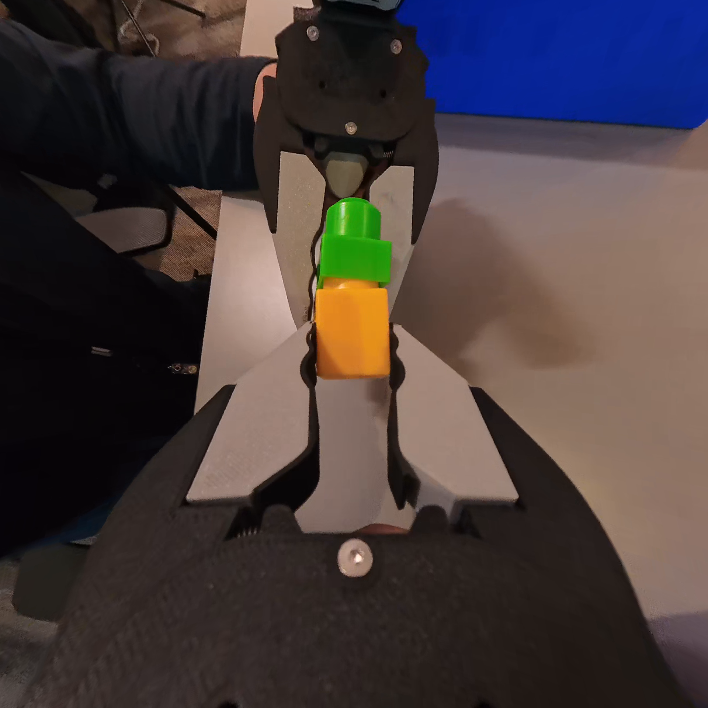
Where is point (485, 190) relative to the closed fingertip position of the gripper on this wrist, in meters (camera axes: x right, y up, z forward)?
(0.115, 0.128, 0.106)

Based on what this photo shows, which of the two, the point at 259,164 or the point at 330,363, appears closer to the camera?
the point at 330,363

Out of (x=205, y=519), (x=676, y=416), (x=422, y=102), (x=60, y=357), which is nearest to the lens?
(x=205, y=519)

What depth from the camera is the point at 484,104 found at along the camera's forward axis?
256 mm

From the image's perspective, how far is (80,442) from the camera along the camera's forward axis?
267 mm

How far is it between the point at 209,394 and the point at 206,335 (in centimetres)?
5.7

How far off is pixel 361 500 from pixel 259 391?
0.172 m

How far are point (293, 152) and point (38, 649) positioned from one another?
1811mm

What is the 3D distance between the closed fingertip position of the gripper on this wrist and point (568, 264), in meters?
0.193

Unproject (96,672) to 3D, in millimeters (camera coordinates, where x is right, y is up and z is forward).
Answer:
(-33, -41, 38)

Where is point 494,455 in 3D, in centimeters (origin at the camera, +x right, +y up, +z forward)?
(3.4, -2.5, 7.2)

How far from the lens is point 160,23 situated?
1.679 meters

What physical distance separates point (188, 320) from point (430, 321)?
35.5cm

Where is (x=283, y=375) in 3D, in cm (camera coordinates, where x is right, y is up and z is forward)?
(-2.3, -0.7, 9.7)

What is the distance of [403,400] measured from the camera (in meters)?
0.089

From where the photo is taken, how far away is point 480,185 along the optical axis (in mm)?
260

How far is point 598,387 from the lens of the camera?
0.209m

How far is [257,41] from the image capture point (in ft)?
1.172

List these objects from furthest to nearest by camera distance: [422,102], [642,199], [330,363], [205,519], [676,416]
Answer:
1. [642,199]
2. [676,416]
3. [422,102]
4. [330,363]
5. [205,519]

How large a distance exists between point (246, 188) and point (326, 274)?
0.811 feet

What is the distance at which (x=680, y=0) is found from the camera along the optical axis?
0.166 meters

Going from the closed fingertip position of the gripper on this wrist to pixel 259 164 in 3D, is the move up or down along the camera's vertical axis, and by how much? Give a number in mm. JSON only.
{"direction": "up", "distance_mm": 84}

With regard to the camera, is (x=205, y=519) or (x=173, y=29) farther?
(x=173, y=29)

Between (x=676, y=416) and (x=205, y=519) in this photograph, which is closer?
(x=205, y=519)

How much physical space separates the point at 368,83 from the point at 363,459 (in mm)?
234

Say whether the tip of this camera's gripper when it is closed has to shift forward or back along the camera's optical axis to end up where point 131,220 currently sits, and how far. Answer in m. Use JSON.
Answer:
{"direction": "forward", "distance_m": 0.352}

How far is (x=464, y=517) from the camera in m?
0.062
